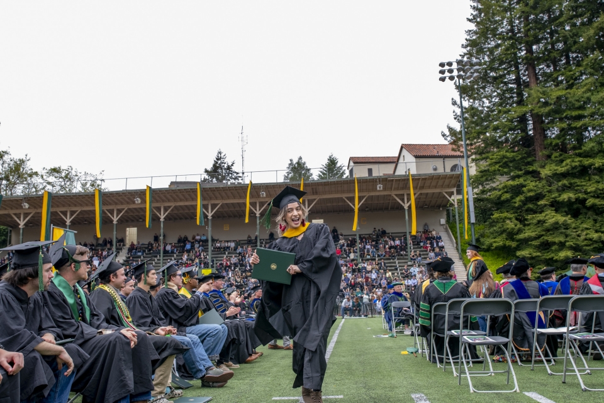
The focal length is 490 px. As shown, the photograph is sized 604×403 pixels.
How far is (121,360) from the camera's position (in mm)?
3859

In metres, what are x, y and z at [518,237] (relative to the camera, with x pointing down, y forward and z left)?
(2.02, 27.16, -12.12)

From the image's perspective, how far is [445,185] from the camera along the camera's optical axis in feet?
107

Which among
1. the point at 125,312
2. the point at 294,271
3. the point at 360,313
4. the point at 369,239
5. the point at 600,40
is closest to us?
the point at 294,271

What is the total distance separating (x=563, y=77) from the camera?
29.1 m

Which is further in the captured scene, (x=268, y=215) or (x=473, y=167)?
(x=473, y=167)

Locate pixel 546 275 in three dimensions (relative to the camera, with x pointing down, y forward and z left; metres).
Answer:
(1.44, 9.43, -4.75)

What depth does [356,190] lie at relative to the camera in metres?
30.5

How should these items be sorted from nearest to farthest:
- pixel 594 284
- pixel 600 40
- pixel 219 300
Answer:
pixel 594 284, pixel 219 300, pixel 600 40

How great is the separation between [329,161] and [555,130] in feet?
167

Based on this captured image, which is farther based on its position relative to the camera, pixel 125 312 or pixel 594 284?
pixel 594 284

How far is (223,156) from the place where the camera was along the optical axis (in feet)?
255

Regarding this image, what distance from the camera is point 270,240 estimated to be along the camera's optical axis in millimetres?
36344

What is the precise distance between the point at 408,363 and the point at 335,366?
1.05 meters

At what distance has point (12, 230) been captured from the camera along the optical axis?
3947 centimetres

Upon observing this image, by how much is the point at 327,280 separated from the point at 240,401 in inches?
58.4

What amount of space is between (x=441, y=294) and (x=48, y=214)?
29580mm

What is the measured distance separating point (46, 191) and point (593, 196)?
32158mm

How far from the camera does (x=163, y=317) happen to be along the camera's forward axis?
6434mm

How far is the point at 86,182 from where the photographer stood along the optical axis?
163 ft

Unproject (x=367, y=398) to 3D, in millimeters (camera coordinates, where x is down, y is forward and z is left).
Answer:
(1837, 4539, -609)

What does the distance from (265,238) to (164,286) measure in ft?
99.6

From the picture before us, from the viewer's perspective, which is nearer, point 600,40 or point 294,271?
point 294,271
